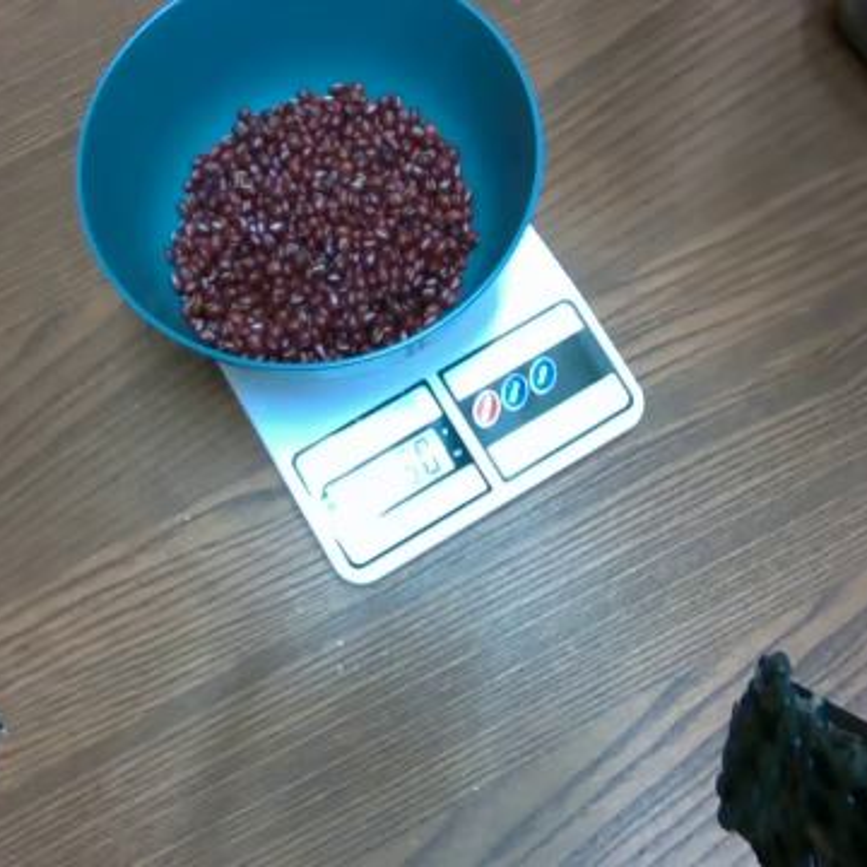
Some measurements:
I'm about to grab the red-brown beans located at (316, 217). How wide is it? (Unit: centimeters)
13.0
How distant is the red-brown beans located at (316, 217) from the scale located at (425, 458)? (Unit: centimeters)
11.0
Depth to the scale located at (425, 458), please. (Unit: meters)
0.334
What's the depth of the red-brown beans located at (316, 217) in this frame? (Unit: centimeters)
32.5
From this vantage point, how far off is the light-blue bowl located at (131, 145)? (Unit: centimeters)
30.7
